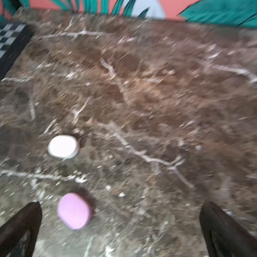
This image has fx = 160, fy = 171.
The distance from the fingertips to the lilac charging case seen at [74, 210] is 22cm.
Seen from the wrist camera, the white charging case seen at [63, 146] is offset from the fingertips by 11cm left.
Only counting the approach direction, the white charging case seen at [63, 146] is forward of the fingertip plane by 21cm.
